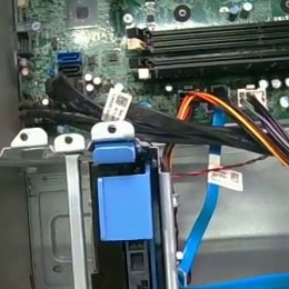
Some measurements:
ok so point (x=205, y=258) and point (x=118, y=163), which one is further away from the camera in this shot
Point (x=205, y=258)
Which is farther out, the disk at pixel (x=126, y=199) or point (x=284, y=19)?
Point (x=284, y=19)
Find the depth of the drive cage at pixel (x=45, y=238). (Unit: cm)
Approximately 33.1 cm
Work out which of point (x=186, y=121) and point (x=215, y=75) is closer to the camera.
Point (x=186, y=121)
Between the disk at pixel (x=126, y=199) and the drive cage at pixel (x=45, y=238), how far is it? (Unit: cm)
Approximately 17.5 cm
